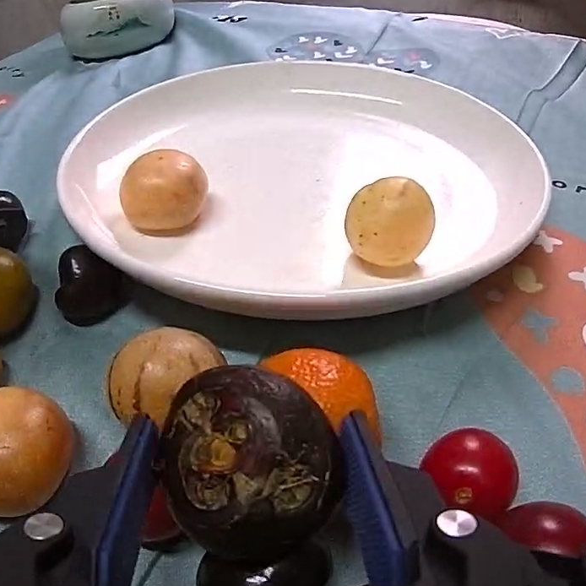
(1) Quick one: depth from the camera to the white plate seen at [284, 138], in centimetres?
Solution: 32.1 centimetres
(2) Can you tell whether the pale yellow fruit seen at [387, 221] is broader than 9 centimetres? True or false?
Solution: false
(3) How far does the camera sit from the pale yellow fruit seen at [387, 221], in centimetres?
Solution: 20.1 centimetres
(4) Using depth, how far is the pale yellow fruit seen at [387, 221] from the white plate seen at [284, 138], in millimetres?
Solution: 143 millimetres
